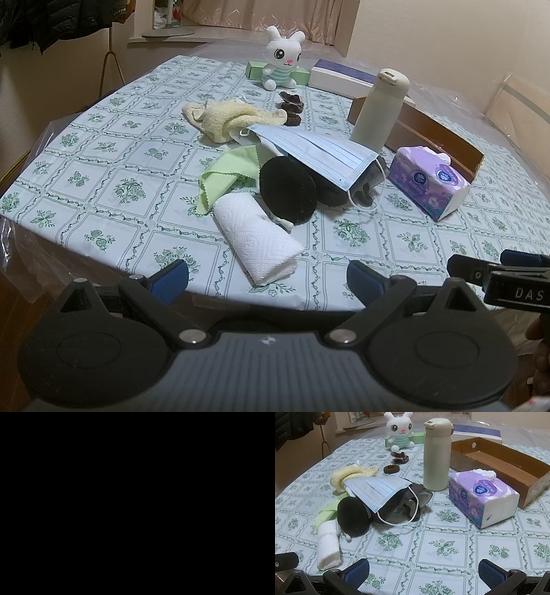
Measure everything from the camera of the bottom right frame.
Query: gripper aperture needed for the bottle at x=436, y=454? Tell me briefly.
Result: Probably around 0.064 metres.
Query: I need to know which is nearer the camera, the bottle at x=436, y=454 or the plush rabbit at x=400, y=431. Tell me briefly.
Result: Closer: the bottle
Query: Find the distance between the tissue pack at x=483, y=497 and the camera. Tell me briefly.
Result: Maybe 0.282 metres.
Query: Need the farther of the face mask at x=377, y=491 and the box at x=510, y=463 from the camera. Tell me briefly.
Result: the box
